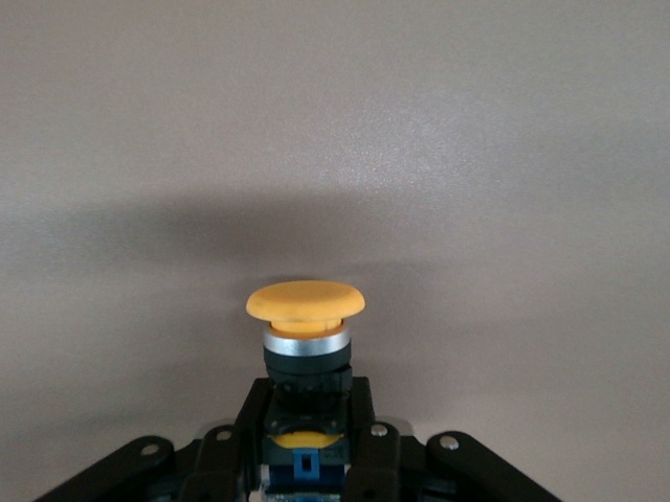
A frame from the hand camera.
Prompt: Can you estimate how far the surface at (438, 86) is from the surface at (372, 288)?
Response: 83 mm.

Prompt: Which lies at the greater depth: the surface at (218, 430) or the surface at (330, 280)?
Response: The surface at (330, 280).

Prompt: How much distance separates the camera from the surface at (69, 323)?
Response: 163 mm.

Prompt: Can you tell how far the surface at (376, 266) is from the camera?
Response: 165 mm.

Prompt: what is distance between the surface at (330, 280) and the surface at (653, 184)
Response: 139 mm.

Prompt: Checking: how far is the surface at (438, 86) from my camera right now?
Response: 156 mm.

